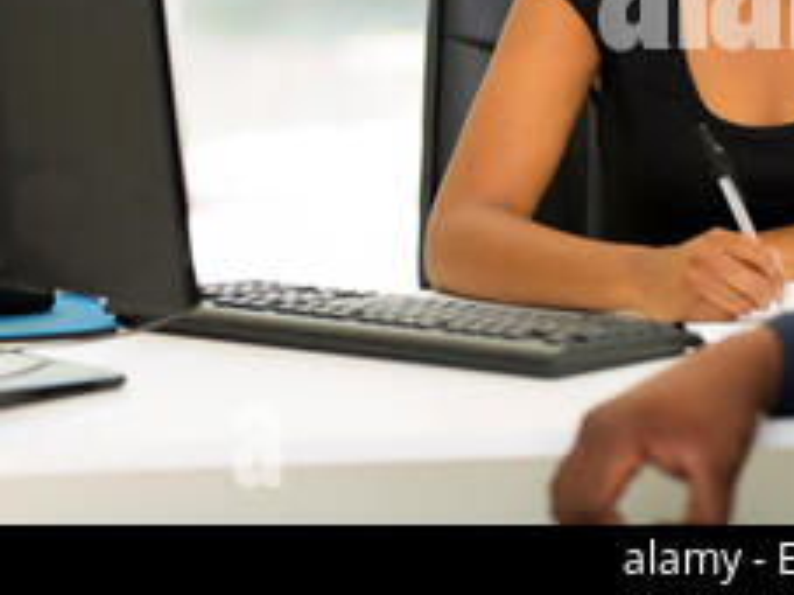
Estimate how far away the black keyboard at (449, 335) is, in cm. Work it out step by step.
Edges: (197, 290), (692, 348)
Real size ≈ 32.7 cm
Apparent size = √((692 - 197)² + (348 - 290)²) = 498 px
Focal length ≈ 5770 px
Distance from the camera = focal length × real size / apparent size = 5770 × 32.7 / 498 = 378.9 cm
